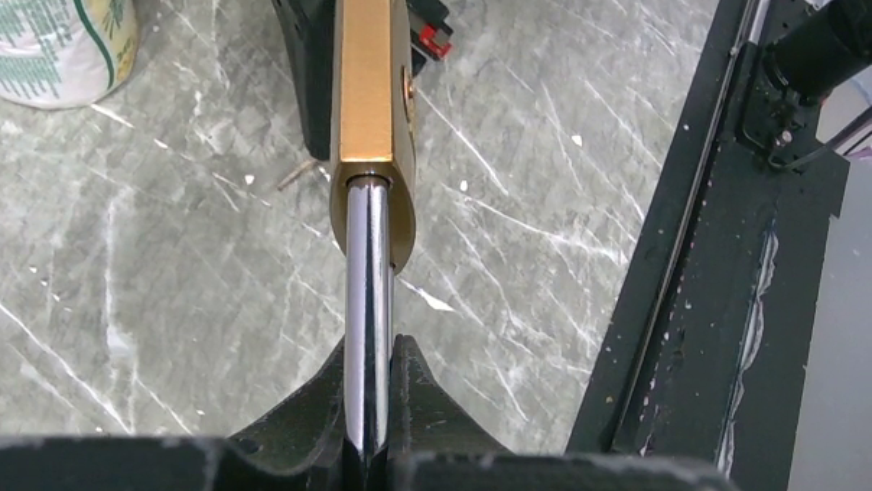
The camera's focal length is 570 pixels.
Give me the side offset to the paper roll, measured from the fingertips. In millimeters, please. 175 left
How much more forward travel do the fingers need to be level with the paper roll? In millimeters, please. 187
